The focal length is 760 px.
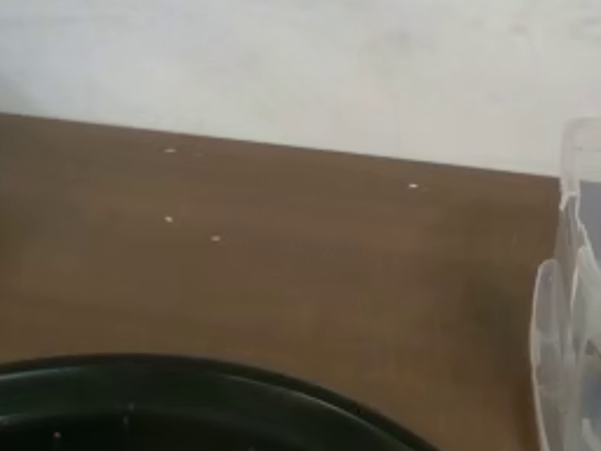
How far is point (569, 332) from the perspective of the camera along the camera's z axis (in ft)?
0.997

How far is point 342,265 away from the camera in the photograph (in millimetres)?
477

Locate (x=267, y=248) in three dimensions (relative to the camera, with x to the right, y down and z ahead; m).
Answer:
(-0.020, 0.015, 0.494)

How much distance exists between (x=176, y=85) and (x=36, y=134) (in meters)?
0.126

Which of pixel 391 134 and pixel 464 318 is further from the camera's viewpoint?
pixel 391 134

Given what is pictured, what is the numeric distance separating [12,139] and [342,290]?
0.352 meters

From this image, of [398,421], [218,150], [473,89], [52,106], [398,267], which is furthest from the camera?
[52,106]

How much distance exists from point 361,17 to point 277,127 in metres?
0.119

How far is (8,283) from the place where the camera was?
1.489 feet

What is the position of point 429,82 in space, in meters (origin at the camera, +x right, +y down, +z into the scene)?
(0.103, -0.113, 0.596)

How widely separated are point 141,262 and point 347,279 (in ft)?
0.419

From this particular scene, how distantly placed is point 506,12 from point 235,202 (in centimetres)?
24.5

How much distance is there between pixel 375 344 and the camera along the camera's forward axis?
0.405 meters

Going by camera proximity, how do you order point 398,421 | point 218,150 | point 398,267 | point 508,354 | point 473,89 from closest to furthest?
point 398,421 < point 508,354 < point 398,267 < point 473,89 < point 218,150

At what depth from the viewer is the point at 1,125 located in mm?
680

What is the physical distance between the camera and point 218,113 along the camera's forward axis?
0.654 meters

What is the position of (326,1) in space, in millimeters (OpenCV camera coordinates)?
(21, -173, 587)

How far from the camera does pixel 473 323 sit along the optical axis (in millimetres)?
422

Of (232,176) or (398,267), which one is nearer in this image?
(398,267)

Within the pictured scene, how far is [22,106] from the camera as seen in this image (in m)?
0.698

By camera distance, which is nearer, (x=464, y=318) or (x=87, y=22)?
(x=464, y=318)

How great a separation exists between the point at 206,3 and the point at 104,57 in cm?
10.7

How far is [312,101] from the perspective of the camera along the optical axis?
0.628 m
